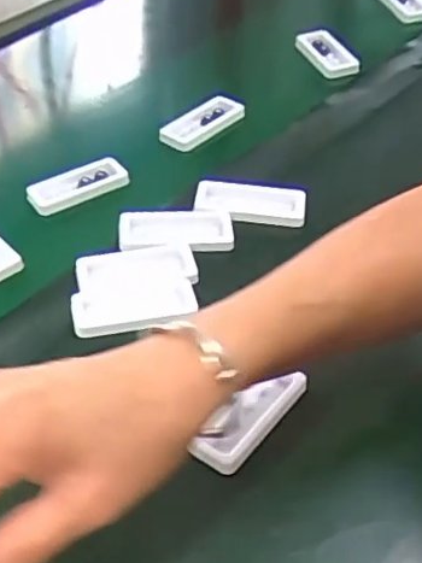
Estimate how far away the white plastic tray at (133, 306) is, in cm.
48.1
